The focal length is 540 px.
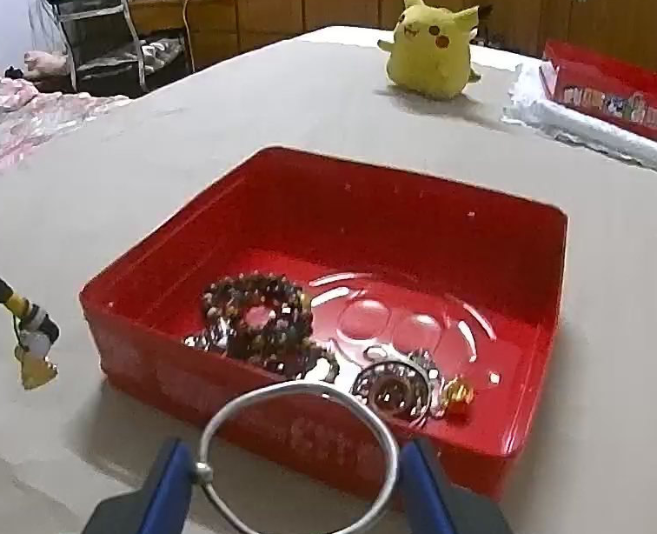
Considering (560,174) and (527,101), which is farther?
(527,101)

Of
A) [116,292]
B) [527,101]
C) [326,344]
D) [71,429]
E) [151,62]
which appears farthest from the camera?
[151,62]

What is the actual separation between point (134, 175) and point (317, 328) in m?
0.318

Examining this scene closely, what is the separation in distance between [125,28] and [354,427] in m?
2.540

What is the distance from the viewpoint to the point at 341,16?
2198 mm

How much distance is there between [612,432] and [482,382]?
90 mm

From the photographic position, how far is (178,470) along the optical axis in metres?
0.103

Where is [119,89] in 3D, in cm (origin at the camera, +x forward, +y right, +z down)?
(235.2, -99.3, -88.3)

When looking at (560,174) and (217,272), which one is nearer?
(217,272)

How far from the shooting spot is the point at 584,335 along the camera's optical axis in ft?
1.157

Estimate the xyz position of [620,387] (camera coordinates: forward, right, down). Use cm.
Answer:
(31.1, 19.6, 7.5)

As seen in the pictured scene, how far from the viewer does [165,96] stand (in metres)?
0.794

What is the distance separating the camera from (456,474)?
0.694 ft

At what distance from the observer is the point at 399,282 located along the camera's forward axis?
0.397 m

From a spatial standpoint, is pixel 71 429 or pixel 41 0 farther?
pixel 41 0

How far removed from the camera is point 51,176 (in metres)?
0.565

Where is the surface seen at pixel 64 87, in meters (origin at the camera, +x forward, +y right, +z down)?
(2.414, -1.337, -0.961)

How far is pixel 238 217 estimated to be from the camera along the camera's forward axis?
1.384 ft

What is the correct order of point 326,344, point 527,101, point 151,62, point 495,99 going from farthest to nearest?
point 151,62
point 495,99
point 527,101
point 326,344

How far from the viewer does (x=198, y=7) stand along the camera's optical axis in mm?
2441

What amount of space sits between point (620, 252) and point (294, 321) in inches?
12.50

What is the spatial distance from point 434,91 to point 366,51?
1.093 ft

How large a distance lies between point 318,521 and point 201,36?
2.719m
